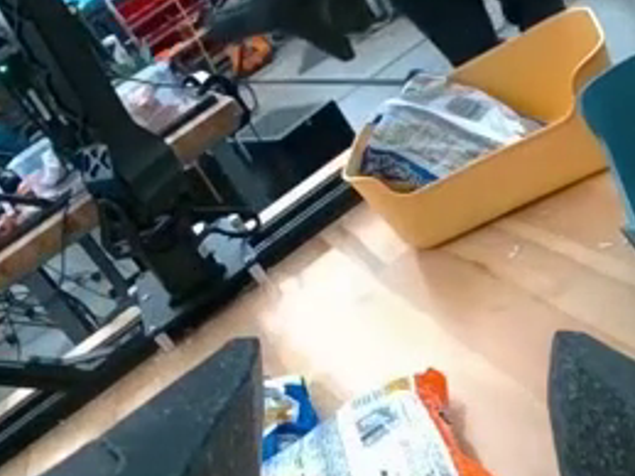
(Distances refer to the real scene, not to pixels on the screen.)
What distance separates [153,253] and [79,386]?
0.146m

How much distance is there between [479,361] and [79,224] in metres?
1.756

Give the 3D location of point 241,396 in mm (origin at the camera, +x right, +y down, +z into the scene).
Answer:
(-9, 18, 91)

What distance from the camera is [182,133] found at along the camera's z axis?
6.806 ft

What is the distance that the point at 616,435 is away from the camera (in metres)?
0.080

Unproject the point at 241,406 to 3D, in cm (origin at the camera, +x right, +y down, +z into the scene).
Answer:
(-0.9, 1.9, 9.1)

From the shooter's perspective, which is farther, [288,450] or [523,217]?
[523,217]

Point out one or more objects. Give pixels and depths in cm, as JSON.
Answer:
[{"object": "table", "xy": [467, 347], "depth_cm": 46.1}]

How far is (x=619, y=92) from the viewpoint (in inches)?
17.95

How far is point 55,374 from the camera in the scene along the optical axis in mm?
758

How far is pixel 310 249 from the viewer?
0.751 meters

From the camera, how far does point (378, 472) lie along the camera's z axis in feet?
1.072

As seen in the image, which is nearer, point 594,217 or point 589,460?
point 589,460

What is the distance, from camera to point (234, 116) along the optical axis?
2.157 m

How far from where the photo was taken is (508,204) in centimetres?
56.2

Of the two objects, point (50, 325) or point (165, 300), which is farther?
point (50, 325)

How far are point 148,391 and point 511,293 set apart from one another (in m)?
0.347

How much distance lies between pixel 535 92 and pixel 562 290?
0.798 feet
